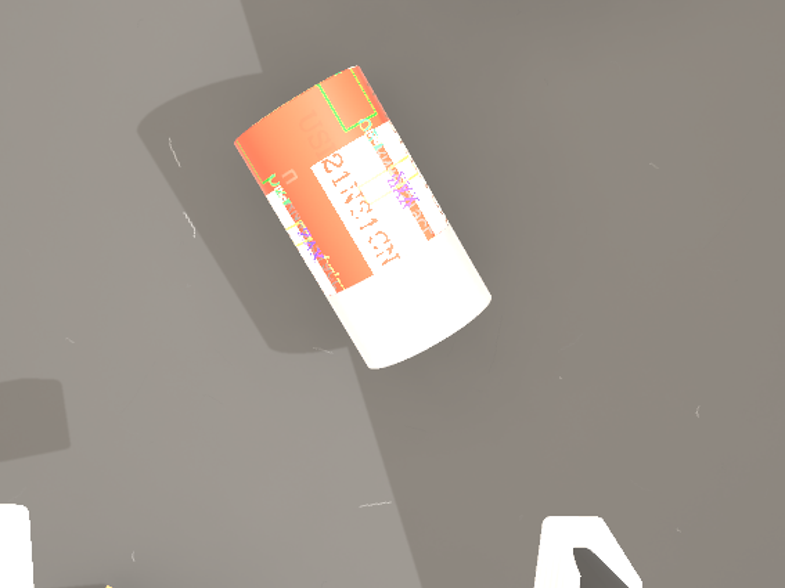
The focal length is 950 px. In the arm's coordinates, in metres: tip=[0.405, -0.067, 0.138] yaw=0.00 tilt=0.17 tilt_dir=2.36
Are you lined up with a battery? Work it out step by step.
Battery: pixel (364, 219)
Going straight down, the gripper lands at: (334, 379)
Error right in the picture ≈ 0.007 m
Error up in the picture ≈ 0.045 m
Picture right, in the arm's axes = (cos(yaw), sin(yaw)) = (cos(0.00), sin(0.00)) = (1.000, 0.000)
Picture up, in the arm's axes = (-sin(yaw), cos(yaw)) = (0.000, 1.000)
Move = error right * picture right + error up * picture up = 0.007 * (1.000, 0.000) + 0.045 * (0.000, 1.000) = (0.007, 0.045) m
Target = tip + move = (0.405, -0.067) + (0.007, 0.045) = (0.412, -0.022) m
Length of the move = sqrt(0.007^2 + 0.045^2) = 0.046 m
Lined up (within 0.02 m)? 0.046 >= 0.02, so no
